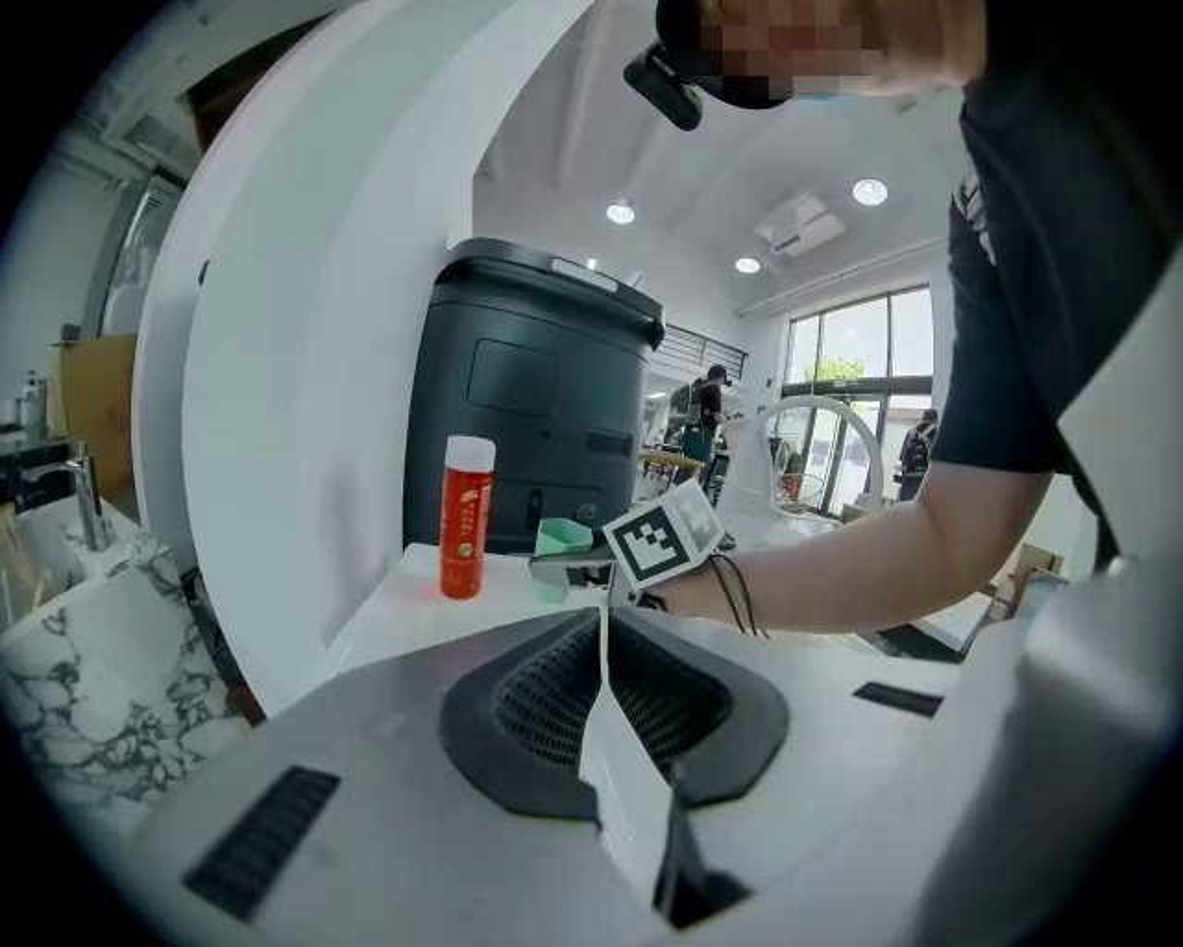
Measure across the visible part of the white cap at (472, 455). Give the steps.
True size: about 5.6 cm
Edge pixels: (446, 455), (494, 455)
Size in the image = 494 - 446 = 48 px
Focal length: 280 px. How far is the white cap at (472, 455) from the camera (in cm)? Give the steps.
Distance = focal length * true size / size in the image = 280 * 5.6 / 48 = 32.7 cm
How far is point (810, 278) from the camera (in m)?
3.897
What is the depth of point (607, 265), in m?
5.010
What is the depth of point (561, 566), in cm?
28.1
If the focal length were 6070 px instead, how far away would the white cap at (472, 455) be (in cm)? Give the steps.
Distance = focal length * true size / size in the image = 6070 * 5.6 / 48 = 708.2 cm
